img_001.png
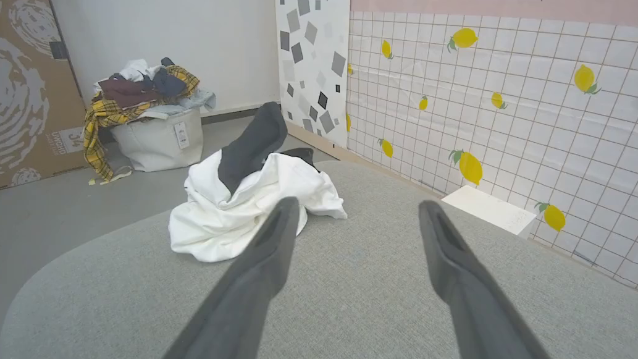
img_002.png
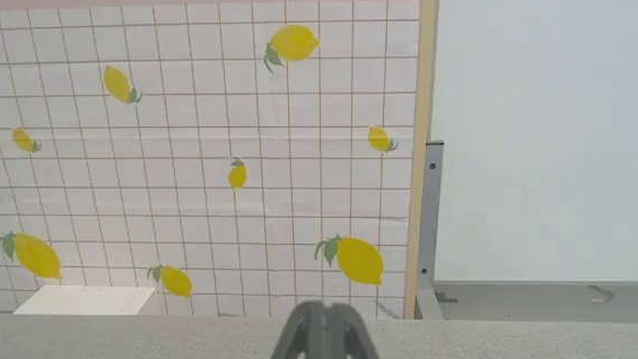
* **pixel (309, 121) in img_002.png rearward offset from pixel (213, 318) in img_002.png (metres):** 0.44
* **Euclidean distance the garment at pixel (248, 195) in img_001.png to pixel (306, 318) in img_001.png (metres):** 0.15
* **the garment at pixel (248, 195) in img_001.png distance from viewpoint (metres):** 0.35
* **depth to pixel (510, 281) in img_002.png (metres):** 1.15
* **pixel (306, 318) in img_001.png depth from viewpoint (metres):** 0.27
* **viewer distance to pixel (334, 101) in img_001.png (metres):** 1.34
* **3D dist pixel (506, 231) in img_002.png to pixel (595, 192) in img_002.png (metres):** 0.17
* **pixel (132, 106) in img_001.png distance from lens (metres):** 1.28
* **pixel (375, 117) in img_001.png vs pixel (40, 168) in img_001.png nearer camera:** pixel (375, 117) in img_001.png
